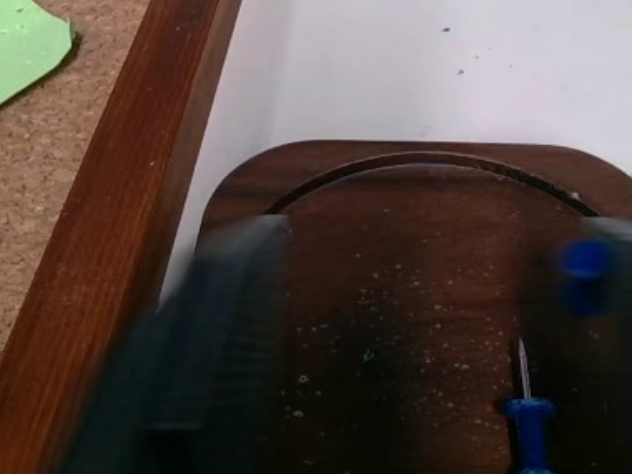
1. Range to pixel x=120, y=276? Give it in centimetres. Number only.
11.9
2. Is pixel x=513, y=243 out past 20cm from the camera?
nope
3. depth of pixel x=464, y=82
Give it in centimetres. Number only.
16.7
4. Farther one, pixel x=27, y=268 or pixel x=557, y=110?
pixel x=557, y=110
